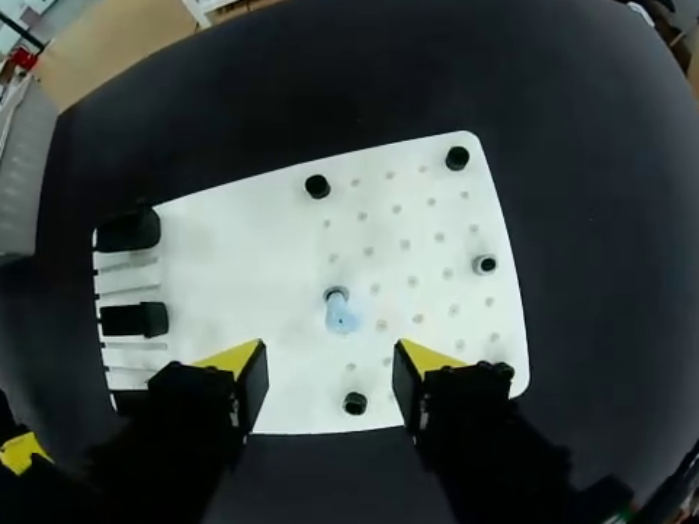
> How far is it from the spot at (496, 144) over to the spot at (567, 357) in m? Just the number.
0.141
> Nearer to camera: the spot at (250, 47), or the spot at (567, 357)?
spot at (567, 357)
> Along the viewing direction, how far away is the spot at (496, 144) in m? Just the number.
0.166
